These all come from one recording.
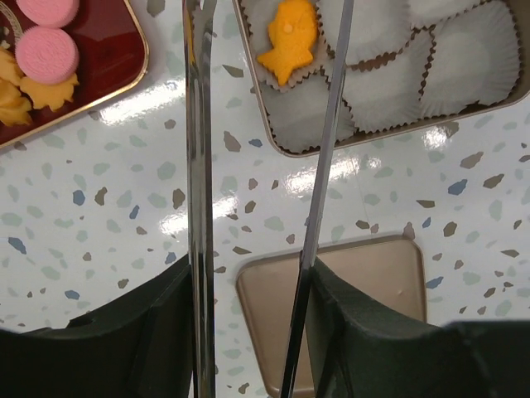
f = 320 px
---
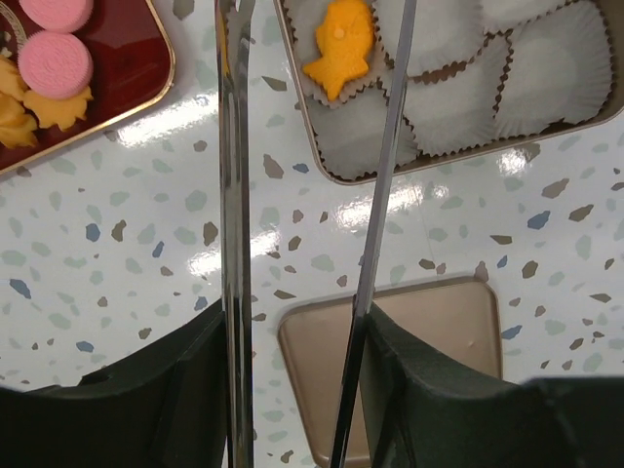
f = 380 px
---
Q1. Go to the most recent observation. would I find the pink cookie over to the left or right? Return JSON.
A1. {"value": "left"}

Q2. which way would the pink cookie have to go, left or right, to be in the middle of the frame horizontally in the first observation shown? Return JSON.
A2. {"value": "right"}

